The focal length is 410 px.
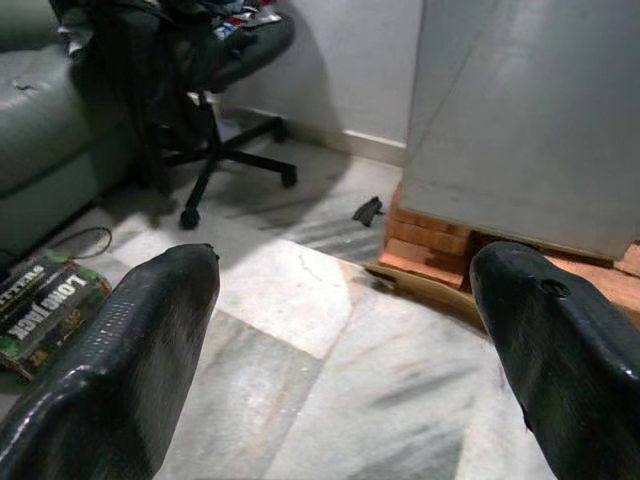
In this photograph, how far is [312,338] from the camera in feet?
3.130

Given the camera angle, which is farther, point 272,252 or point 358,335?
point 272,252

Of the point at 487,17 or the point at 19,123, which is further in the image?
the point at 19,123

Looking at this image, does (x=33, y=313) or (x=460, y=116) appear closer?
(x=460, y=116)

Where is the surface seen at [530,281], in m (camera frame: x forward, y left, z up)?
(0.079, -0.040, -0.008)

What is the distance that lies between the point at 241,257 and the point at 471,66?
2.477 ft

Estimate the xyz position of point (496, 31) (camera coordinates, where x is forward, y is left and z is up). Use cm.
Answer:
(61.7, -26.4, 32.0)

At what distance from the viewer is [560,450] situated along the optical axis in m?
0.069

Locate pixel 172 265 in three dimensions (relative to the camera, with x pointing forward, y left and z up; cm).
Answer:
(8.1, 3.0, -0.5)

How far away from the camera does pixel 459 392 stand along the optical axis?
85.1 centimetres

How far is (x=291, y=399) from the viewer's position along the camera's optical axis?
0.856 metres

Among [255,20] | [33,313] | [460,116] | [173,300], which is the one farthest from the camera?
[255,20]

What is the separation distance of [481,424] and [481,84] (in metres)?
0.640

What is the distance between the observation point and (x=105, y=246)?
120.3 cm

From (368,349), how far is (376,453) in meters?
0.219

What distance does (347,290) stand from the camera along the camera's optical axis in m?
1.046

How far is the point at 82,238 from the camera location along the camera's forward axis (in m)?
1.233

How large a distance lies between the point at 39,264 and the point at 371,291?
0.790 metres

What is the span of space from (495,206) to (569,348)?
81.9 centimetres

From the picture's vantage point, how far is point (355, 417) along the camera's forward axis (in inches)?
32.43

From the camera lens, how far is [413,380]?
872 millimetres

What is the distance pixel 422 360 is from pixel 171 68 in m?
0.860

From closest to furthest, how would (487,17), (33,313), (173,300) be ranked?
(173,300) < (487,17) < (33,313)
